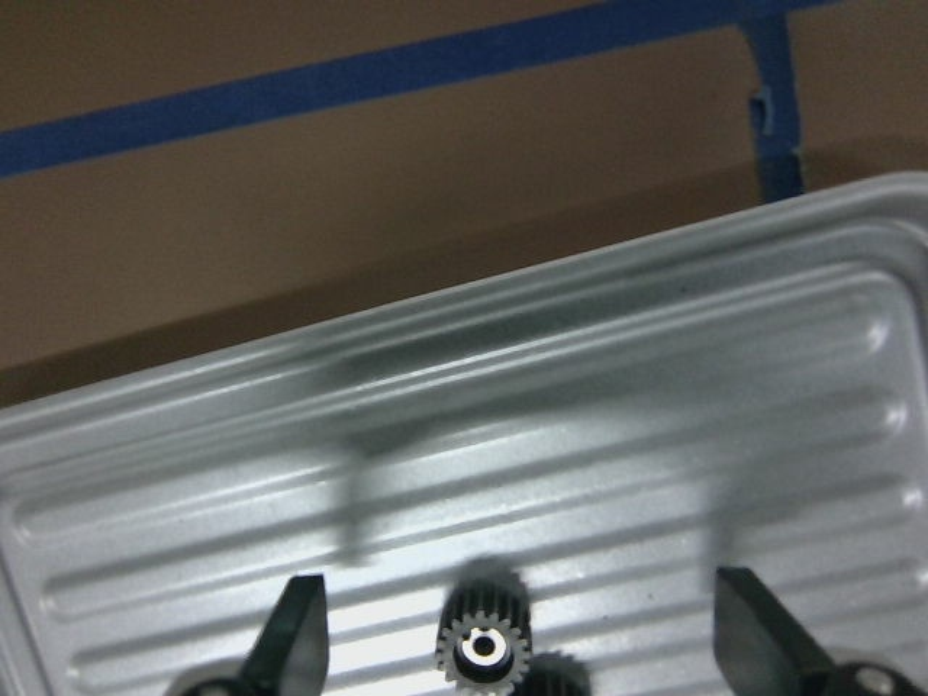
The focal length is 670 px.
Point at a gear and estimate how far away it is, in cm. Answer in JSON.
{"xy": [485, 638], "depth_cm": 15.3}
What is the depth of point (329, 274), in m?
0.16
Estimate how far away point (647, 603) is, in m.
0.16
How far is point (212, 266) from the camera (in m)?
0.16
